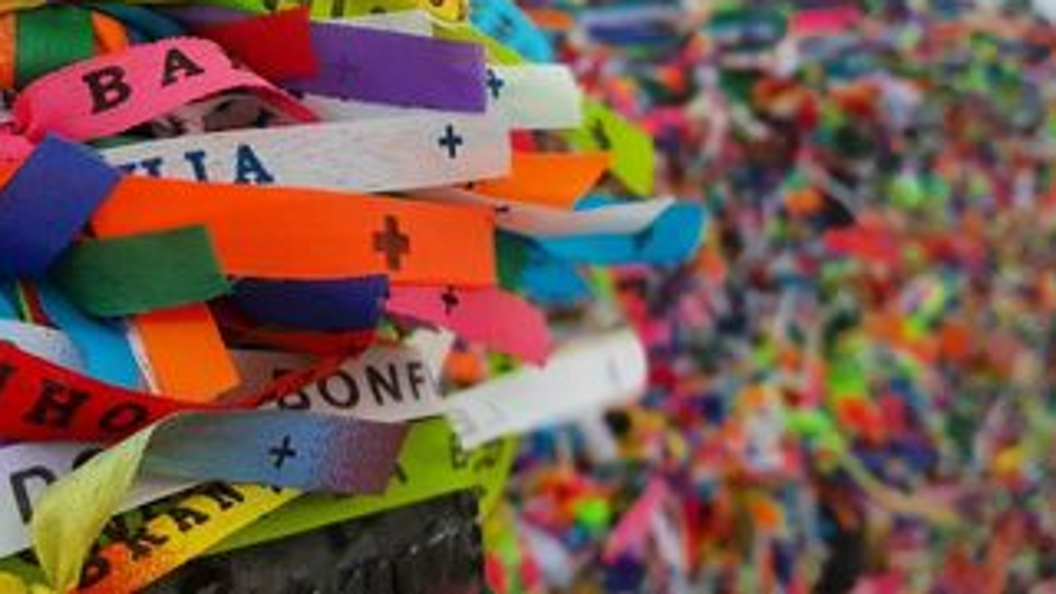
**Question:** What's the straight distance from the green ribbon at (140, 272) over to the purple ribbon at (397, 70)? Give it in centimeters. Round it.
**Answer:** The distance is about 9 centimeters.

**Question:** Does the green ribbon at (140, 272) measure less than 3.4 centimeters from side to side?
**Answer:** Yes

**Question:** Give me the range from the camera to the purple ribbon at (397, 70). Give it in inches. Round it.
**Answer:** Estimated at 24 inches.

